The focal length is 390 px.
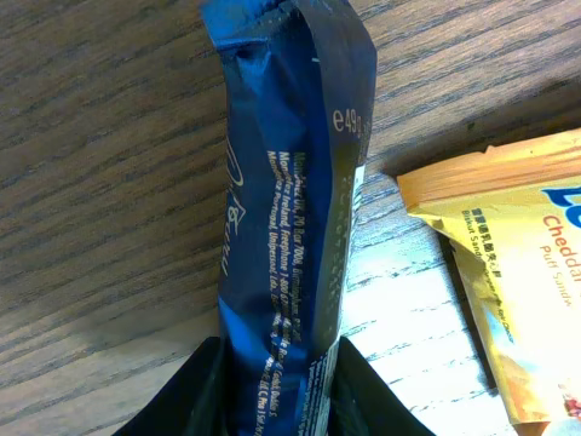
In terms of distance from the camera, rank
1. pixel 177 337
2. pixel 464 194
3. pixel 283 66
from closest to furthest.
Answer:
1. pixel 283 66
2. pixel 464 194
3. pixel 177 337

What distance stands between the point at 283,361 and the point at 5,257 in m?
0.076

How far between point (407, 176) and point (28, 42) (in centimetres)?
8.9

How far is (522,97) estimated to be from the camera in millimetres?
94

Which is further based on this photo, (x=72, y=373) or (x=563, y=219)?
(x=72, y=373)

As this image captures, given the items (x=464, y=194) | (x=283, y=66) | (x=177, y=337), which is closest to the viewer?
(x=283, y=66)

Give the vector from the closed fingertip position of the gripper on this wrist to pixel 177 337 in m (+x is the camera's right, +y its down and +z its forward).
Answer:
(-0.026, -0.002, 0.010)

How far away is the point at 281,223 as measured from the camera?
0.067 metres

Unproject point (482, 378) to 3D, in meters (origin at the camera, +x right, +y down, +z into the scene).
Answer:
(0.055, 0.046, 0.114)

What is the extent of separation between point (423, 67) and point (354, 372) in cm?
6.8

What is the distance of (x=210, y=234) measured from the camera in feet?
0.319

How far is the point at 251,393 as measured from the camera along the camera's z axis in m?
0.074

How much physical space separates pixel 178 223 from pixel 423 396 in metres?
0.085

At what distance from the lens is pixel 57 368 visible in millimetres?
105

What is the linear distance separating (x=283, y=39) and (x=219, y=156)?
0.037 meters

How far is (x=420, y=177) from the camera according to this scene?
8.9 centimetres

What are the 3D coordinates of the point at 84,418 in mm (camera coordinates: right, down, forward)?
(-59, 58, 110)

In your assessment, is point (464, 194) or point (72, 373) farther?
point (72, 373)

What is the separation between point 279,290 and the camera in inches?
2.71

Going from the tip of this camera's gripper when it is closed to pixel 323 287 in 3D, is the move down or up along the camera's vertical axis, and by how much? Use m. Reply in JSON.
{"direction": "up", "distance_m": 0.022}

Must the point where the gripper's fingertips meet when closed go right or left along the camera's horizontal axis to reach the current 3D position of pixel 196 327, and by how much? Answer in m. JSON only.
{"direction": "left", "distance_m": 0.020}

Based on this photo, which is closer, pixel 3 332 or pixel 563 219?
pixel 563 219

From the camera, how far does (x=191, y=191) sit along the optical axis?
9.4 cm

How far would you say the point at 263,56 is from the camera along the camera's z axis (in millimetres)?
62

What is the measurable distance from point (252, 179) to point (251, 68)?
0.72 inches

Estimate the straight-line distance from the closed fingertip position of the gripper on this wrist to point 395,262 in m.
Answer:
0.040

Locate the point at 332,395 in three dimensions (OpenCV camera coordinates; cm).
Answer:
(0.8, 3.5, 7.8)
